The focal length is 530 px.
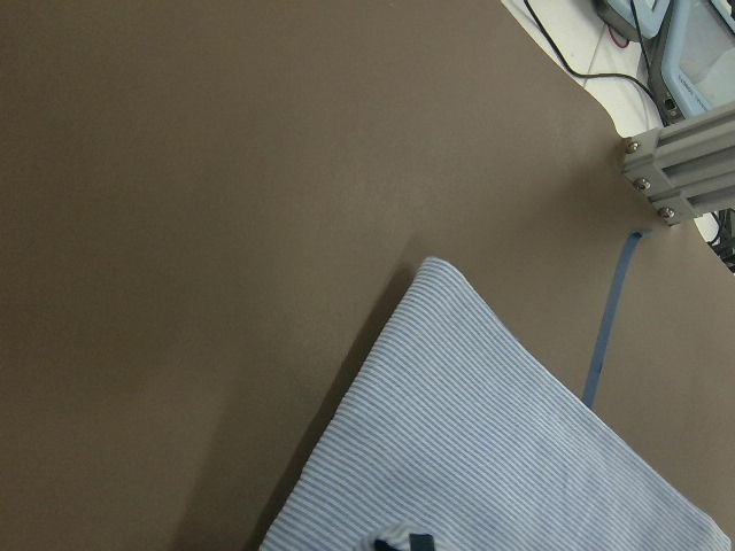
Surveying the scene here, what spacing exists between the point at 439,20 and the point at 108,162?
0.663ft

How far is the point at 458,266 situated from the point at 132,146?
163 millimetres

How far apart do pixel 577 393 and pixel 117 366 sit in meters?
0.248

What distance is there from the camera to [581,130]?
1.170 feet

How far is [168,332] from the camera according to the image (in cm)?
19.6

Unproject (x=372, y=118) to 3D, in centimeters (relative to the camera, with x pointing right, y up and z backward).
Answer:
(0.2, 7.9, -26.5)

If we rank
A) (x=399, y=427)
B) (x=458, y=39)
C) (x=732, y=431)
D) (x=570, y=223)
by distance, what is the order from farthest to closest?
(x=732, y=431) > (x=570, y=223) > (x=458, y=39) > (x=399, y=427)

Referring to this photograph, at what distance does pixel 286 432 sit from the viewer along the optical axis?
0.214 m

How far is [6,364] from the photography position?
16.8cm

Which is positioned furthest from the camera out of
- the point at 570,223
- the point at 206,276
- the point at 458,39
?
the point at 570,223

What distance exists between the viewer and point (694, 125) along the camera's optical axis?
33.7cm

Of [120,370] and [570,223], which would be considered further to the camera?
[570,223]

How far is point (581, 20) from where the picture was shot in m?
0.575

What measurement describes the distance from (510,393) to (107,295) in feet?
0.624

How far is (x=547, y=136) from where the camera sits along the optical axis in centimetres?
33.8

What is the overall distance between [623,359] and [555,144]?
14.5cm

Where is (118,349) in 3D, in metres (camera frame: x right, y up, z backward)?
(-0.087, -0.025, -0.186)

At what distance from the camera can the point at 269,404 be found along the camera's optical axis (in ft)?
0.696

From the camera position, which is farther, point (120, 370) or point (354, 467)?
point (354, 467)

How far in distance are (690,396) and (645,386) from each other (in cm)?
5.6

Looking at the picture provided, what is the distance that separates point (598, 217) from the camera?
1.159 ft

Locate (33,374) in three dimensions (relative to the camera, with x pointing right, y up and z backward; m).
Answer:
(-0.108, -0.031, -0.172)

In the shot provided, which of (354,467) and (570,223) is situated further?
(570,223)
